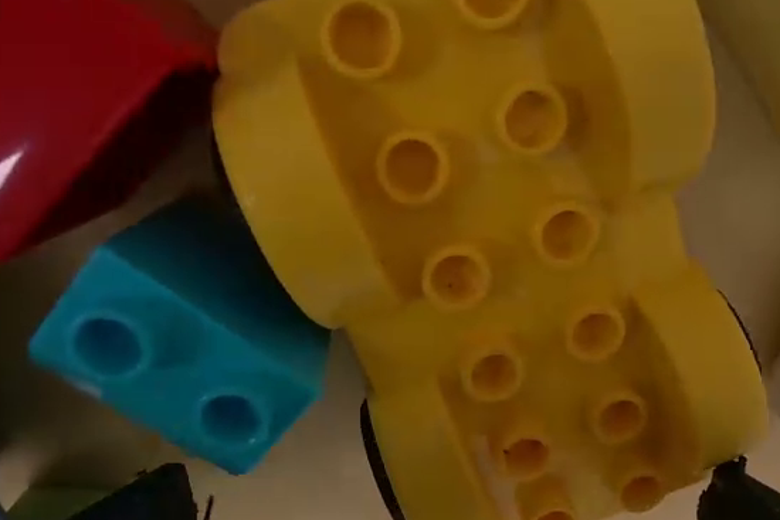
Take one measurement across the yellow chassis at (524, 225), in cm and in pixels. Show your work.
Actual size ≈ 5.6 cm
Edges: (307, 315), (710, 149)
Apparent size = √((710 − 307)² + (315 − 149)²) = 436 px
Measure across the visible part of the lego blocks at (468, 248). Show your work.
Actual size ≈ 5.6 cm
Edges: (306, 315), (709, 149)
Apparent size = √((709 − 306)² + (315 − 149)²) = 436 px
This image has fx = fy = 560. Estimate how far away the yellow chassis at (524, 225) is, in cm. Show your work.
Distance = focal length × actual size ÷ apparent size = 560 × 5.6 ÷ 436 = 7.2 cm
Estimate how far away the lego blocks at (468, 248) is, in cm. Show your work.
Distance = focal length × actual size ÷ apparent size = 560 × 5.6 ÷ 436 = 7.2 cm
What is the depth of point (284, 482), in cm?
11.0
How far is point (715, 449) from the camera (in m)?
0.085
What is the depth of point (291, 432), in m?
0.107
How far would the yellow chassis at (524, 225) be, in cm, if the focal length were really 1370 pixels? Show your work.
Distance = focal length × actual size ÷ apparent size = 1370 × 5.6 ÷ 436 = 17.6 cm
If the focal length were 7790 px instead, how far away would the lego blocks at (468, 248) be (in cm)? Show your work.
Distance = focal length × actual size ÷ apparent size = 7790 × 5.6 ÷ 436 = 100.1 cm
